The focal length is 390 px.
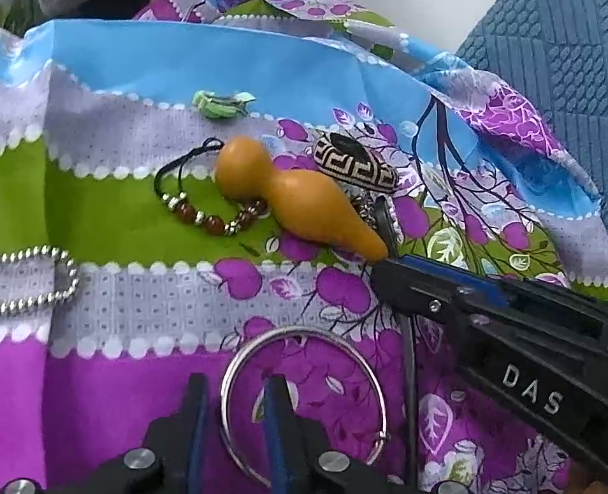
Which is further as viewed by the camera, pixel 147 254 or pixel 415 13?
pixel 415 13

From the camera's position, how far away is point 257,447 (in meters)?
0.117

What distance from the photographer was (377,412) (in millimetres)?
144

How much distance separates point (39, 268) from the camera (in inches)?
4.29

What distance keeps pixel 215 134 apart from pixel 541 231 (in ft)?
0.759

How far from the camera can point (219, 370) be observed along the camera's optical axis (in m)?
0.127

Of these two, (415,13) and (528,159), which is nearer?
(528,159)

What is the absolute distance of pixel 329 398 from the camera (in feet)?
0.454

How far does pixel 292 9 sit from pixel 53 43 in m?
0.307

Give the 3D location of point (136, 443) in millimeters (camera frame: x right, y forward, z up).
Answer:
(-50, 101, -60)

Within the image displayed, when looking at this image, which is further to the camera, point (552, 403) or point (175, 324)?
point (175, 324)

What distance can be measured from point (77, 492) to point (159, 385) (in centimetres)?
5.7

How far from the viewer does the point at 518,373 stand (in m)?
0.090

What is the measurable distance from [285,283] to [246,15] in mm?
387

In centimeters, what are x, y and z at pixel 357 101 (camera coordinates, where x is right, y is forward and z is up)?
(4.0, 26.0, 10.2)

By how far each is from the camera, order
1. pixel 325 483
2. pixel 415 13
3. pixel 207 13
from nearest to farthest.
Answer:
pixel 325 483 < pixel 207 13 < pixel 415 13

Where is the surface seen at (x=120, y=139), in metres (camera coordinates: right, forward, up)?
(-0.083, 0.164, 0.052)

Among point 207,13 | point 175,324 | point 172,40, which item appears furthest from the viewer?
point 207,13

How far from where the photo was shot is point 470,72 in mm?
297

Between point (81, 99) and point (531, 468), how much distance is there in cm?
27.3

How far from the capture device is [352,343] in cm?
15.7

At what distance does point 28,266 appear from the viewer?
108mm

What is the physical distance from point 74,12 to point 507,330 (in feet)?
1.935
